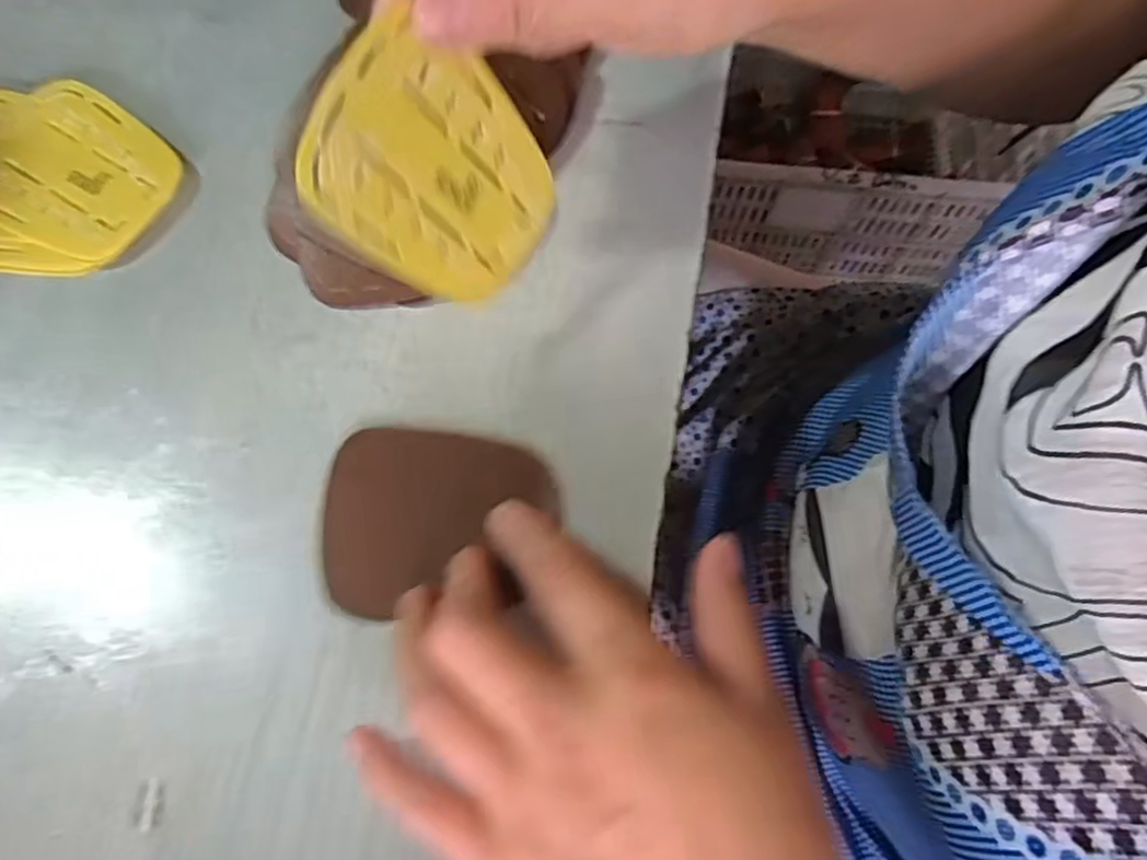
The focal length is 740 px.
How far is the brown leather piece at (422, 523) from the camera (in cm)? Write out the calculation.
Opposite edges: (319, 517), (558, 517)
True size ≈ 8.8 cm
Size in pixels = 558 − 319 = 239 px
Depth = focal length × true size ÷ size in pixels = 740 × 8.8 ÷ 239 = 27.2 cm
